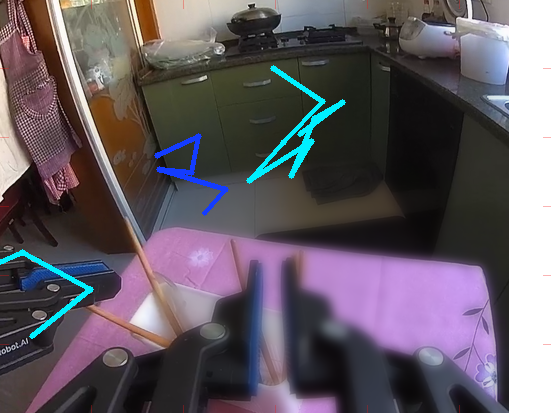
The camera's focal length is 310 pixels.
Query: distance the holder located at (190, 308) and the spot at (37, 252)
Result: 2.09 metres
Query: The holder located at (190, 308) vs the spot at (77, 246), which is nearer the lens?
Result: the holder located at (190, 308)
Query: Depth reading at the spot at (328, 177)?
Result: 1.87 metres
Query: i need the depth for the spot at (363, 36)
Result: 1.64 metres
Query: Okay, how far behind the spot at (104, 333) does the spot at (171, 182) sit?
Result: 1.61 metres
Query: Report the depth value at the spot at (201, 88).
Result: 1.58 metres
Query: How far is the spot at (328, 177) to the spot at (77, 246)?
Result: 1.66 metres
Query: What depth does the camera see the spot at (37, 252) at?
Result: 1.76 metres
